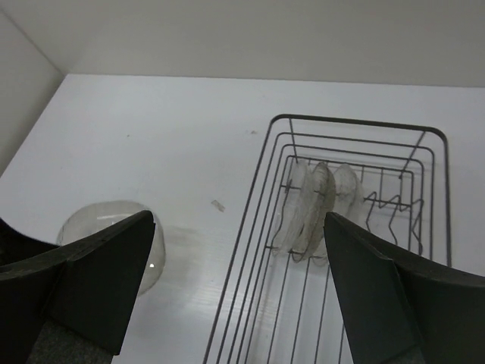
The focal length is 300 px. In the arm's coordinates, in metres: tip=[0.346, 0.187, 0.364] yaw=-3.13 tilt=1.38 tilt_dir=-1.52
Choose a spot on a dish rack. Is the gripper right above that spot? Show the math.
Dish rack: at (278, 315)
Where the gripper would land: (295, 302)
Error right in the picture ≈ -0.026 m
Error up in the picture ≈ -0.017 m
Picture right, in the arm's axes = (cos(yaw), sin(yaw)) = (cos(-3.13), sin(-3.13)) = (-1.000, -0.012)
Picture up, in the arm's axes = (-sin(yaw), cos(yaw)) = (0.012, -1.000)
Move = error right × picture right + error up × picture up = -0.026 × (-1.000, -0.012) + (-0.017) × (0.012, -1.000) = (0.026, 0.017) m
Target = tip + move = (0.346, 0.187) + (0.026, 0.017) = (0.372, 0.204) m
Distance to move = √(0.026² + 0.017²) = 0.031 m
Lined up (within 0.02 m)? 0.031 ≥ 0.02, so no
